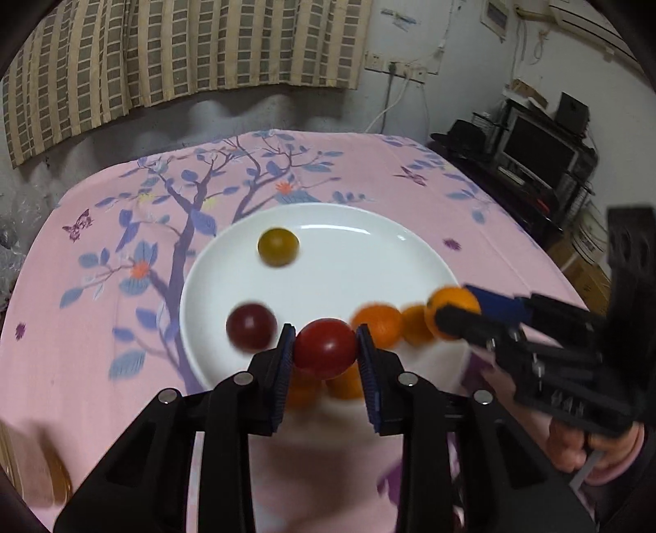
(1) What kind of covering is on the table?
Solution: The table has a pink cloth printed with a purple tree and blue leaves.
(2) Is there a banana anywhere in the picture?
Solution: No, there isn't one.
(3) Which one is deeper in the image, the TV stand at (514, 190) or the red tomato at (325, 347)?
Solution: TV stand
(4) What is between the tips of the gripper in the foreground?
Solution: A shiny, round red fruit that looks like a small tomato is between its tips.
